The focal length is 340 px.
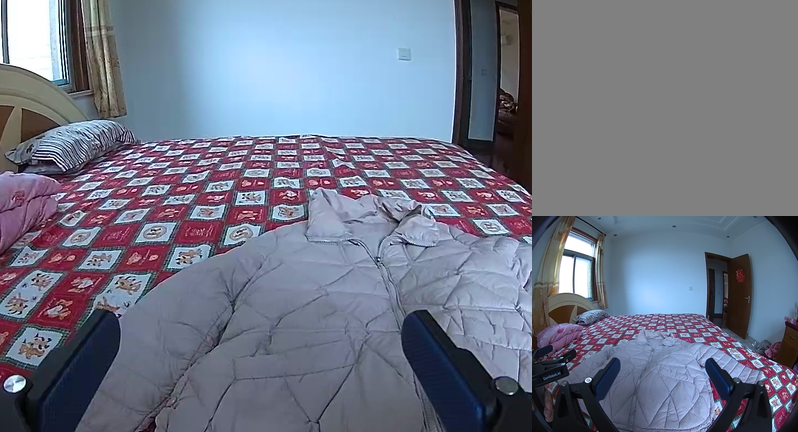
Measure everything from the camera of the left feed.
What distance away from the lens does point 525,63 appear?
202.2 centimetres

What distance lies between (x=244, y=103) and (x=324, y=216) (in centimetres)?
192.1

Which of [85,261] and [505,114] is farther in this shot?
[505,114]

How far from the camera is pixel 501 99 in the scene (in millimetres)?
3485

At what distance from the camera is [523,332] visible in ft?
0.979

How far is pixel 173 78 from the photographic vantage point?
2.279 metres

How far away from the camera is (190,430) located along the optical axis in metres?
0.252

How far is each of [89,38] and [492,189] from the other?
7.042 ft

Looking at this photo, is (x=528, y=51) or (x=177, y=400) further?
(x=528, y=51)

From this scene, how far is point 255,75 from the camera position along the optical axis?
2.250 m

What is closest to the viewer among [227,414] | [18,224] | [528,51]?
[227,414]

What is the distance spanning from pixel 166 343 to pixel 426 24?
8.443 feet

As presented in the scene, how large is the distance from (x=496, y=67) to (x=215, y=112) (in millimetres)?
3663

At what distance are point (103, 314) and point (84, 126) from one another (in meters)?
1.531

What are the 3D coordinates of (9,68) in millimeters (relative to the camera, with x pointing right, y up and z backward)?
(-1096, 634, -1027)

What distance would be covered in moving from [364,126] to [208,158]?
1507 mm

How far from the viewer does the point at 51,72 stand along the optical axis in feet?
5.277

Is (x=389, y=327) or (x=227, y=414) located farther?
(x=389, y=327)

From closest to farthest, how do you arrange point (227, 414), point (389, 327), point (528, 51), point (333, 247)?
point (227, 414) → point (389, 327) → point (333, 247) → point (528, 51)

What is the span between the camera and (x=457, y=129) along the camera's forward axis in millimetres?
2268

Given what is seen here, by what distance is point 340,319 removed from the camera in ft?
1.258

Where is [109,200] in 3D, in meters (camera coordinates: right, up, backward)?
(-0.449, 0.045, -0.896)

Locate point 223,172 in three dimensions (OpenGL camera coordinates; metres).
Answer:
(-0.134, 0.139, -1.062)
